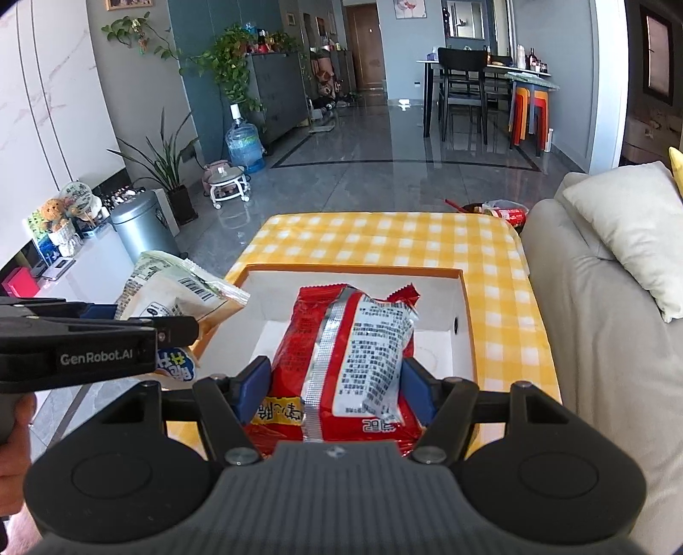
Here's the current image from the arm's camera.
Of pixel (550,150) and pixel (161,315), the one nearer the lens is pixel (161,315).
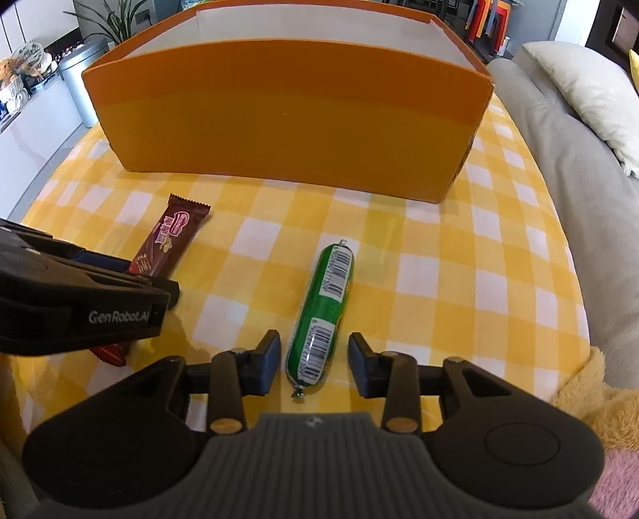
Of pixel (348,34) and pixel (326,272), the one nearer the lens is pixel (326,272).
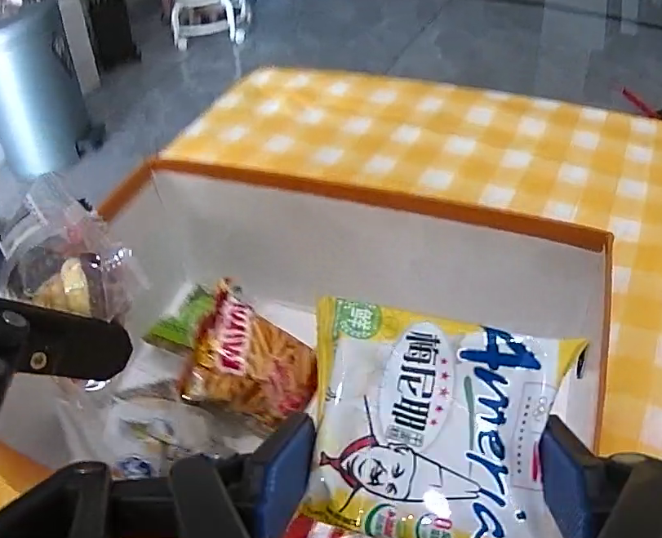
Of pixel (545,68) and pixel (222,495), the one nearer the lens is pixel (222,495).
